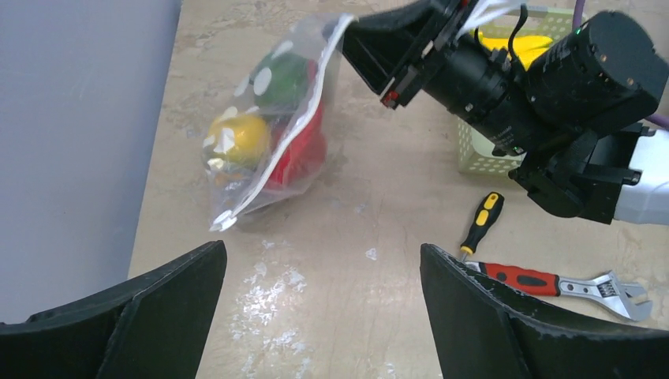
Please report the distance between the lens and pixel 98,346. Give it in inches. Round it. Around 3 in.
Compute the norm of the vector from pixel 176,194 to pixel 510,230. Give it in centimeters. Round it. Around 50 cm.
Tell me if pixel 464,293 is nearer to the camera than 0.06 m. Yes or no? No.
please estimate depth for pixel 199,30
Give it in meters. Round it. Around 0.64 m.
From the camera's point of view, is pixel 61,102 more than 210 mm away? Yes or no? Yes.
